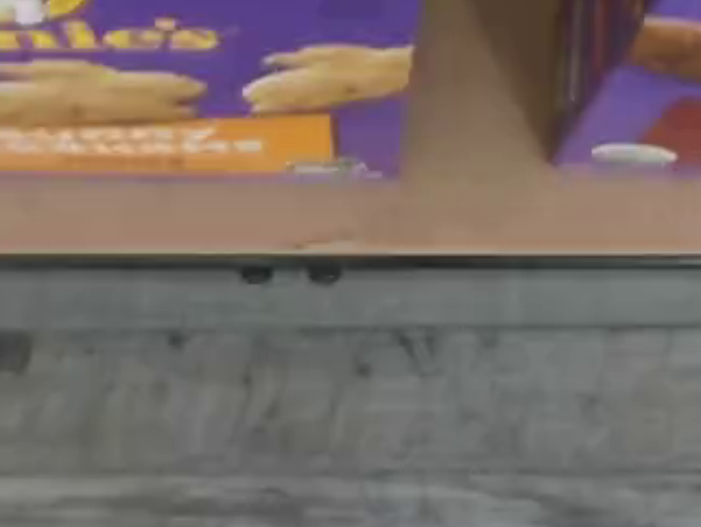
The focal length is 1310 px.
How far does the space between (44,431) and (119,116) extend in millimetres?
178

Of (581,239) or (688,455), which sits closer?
(581,239)

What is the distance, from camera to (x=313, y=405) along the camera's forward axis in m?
0.429

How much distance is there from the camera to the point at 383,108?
284 mm

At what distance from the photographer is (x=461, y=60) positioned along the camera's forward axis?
372mm

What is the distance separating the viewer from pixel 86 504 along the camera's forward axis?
0.425 meters

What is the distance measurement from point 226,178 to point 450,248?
66mm

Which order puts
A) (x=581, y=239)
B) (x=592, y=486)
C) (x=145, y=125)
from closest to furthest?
(x=145, y=125)
(x=581, y=239)
(x=592, y=486)

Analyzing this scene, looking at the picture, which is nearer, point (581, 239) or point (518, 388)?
point (581, 239)

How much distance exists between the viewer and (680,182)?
36.8 centimetres

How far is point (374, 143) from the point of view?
31.9 cm

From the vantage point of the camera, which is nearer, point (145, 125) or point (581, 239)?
point (145, 125)

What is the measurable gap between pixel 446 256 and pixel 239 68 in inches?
5.51

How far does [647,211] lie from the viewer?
1.209ft

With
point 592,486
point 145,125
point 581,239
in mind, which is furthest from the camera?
point 592,486

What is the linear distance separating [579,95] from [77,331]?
0.640ft

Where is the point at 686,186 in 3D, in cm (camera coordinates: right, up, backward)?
(9.3, 2.1, -36.9)

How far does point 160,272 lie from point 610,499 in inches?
6.47

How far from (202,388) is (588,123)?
172 millimetres

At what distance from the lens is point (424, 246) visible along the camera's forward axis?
14.49 inches

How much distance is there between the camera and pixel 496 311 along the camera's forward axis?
0.433 metres

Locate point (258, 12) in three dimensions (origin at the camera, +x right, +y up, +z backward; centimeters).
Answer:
(-1.5, 4.1, -21.7)

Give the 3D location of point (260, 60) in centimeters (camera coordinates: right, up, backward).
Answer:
(-1.7, 3.7, -24.4)
